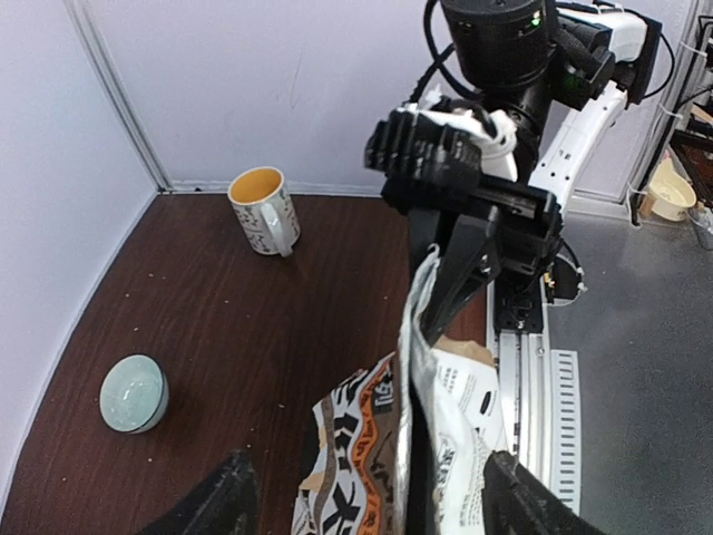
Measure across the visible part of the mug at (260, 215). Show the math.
Real size ≈ 8.3 cm
Edge pixels: (240, 222), (292, 205)
Apparent size = √((292 - 240)² + (222 - 205)²) = 55 px
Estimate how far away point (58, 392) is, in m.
0.477
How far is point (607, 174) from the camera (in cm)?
56.4
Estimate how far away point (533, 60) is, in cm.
16.8
